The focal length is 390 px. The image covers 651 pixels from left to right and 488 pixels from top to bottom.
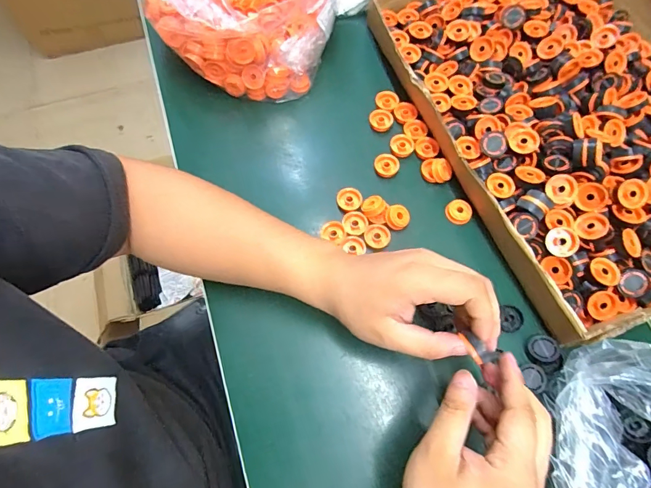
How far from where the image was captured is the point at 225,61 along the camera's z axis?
0.433 metres

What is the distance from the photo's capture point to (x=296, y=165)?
0.442 meters

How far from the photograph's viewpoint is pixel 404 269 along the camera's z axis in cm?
27.4

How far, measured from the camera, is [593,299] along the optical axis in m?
0.344

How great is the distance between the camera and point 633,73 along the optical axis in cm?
42.1

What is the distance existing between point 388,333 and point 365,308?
0.080ft

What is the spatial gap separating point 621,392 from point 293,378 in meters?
0.263

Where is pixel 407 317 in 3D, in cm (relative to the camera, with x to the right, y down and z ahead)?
(6.0, 5.3, 28.2)

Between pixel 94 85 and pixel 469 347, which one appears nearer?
pixel 469 347

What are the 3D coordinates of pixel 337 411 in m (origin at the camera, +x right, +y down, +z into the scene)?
(0.011, 0.150, 0.345)

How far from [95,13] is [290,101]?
4.638 ft

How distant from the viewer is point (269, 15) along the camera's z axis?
417 mm

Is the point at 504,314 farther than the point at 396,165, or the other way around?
the point at 396,165

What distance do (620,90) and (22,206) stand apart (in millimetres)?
545

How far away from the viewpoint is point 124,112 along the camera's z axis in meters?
1.535

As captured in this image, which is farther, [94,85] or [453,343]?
[94,85]

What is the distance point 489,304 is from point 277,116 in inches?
13.22

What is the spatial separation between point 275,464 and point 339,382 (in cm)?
8.7

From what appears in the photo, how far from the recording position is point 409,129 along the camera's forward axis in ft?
1.457

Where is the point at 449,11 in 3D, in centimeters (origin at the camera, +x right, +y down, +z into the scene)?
(14.9, -28.1, 46.7)

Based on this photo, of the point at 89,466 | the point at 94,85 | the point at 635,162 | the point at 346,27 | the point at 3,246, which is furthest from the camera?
the point at 94,85

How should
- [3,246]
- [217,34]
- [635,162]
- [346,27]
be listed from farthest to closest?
[346,27] > [217,34] > [635,162] > [3,246]

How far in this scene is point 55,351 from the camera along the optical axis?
0.851 feet
